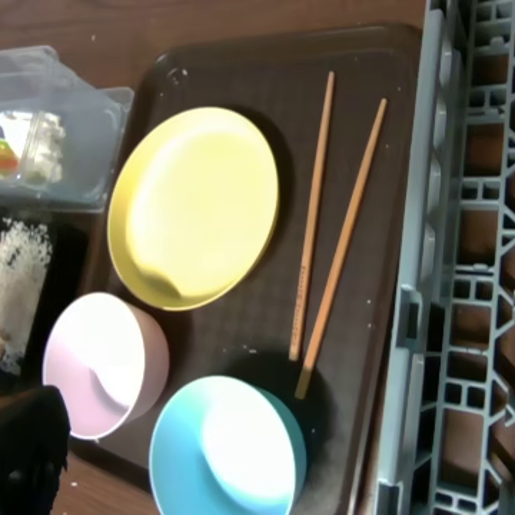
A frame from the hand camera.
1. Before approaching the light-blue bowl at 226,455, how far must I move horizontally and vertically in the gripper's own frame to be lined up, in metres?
Left: 0.049 m, down: 0.223 m.
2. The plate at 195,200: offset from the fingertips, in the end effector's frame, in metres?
Left: 0.087 m, down: 0.060 m, forward: 0.336 m.
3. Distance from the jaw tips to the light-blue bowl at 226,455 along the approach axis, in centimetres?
19.4 cm.
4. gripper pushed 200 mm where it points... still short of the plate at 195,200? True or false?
True.
